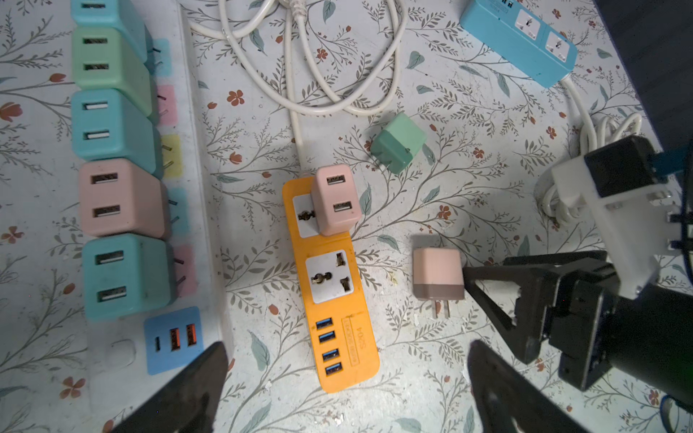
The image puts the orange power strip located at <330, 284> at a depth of 0.19 meters.
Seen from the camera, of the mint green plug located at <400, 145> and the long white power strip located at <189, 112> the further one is the mint green plug.
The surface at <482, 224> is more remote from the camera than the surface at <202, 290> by 0.10 meters.
